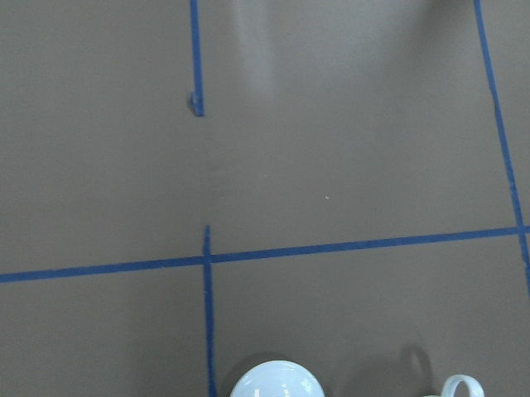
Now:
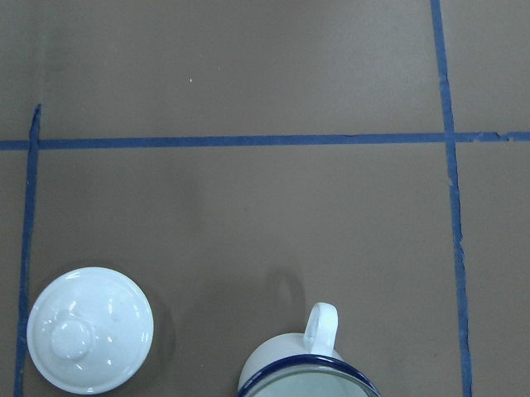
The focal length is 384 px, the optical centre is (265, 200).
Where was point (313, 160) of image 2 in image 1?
[425, 256]
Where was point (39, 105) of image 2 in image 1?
[208, 226]
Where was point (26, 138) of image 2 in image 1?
[201, 254]
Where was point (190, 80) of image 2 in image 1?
[325, 197]
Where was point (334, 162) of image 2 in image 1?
[441, 256]
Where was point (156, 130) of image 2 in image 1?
[303, 240]
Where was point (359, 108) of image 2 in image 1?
[454, 212]
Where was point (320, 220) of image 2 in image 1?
[436, 303]
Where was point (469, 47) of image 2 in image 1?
[525, 158]
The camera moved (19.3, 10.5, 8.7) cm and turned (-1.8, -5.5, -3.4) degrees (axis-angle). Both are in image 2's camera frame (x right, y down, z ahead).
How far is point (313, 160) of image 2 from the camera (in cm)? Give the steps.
Match in image 1: (425, 256)
Lens distortion: small
Corrected for the turn = (425, 256) rotated by (1.8, 5.5, 3.4) degrees = (466, 257)
Parallax in x = 466 - 313 = 153 px
Pixels from centre = 466 - 265 = 201 px
Depth = (focal length * move right - pixels from centre * move ahead) / parallax = (384 * 19.3 - 201 * 8.7) / 153 = (7411.2 - 1748.7) / 153 = 5662.5 / 153 = 37.0 cm
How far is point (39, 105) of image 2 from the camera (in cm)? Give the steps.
Match in image 1: (208, 226)
Lens distortion: small
Corrected for the turn = (208, 226) rotated by (1.8, 5.5, 3.4) degrees = (244, 211)
Parallax in x = 244 - 39 = 205 px
Pixels from centre = 244 - 265 = -21 px
Depth = (focal length * move right - pixels from centre * move ahead) / parallax = (384 * 19.3 - (-21) * 8.7) / 205 = (7411.2 - (-182.7)) / 205 = 7593.9 / 205 = 37.0 cm
